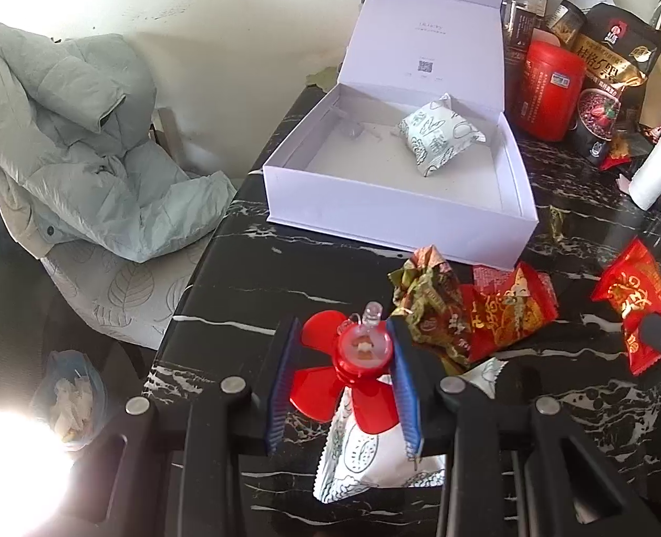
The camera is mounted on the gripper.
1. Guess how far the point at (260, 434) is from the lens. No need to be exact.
about 7 cm
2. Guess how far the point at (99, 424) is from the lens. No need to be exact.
about 60 cm
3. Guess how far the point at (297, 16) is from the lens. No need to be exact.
about 51 cm
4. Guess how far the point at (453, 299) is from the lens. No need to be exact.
about 18 cm
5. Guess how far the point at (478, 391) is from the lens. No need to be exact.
about 8 cm
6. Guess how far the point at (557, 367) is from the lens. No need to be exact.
about 19 cm
